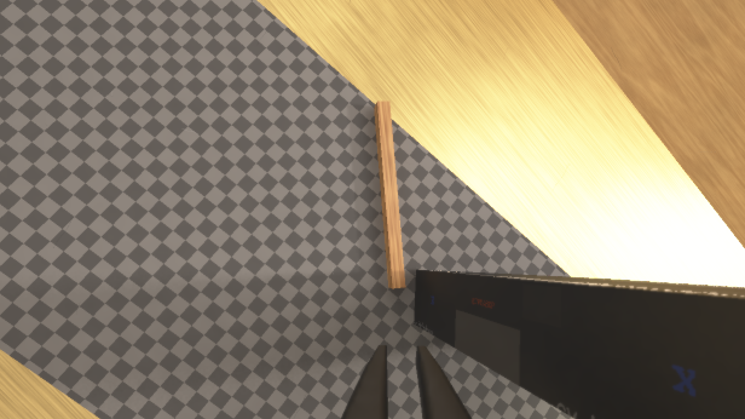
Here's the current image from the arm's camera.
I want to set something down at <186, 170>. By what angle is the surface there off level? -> about 0 degrees
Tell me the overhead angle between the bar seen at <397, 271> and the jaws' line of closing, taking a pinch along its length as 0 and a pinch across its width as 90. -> about 84 degrees
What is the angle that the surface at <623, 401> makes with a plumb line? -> about 0 degrees
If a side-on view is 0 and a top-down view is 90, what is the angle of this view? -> about 76 degrees
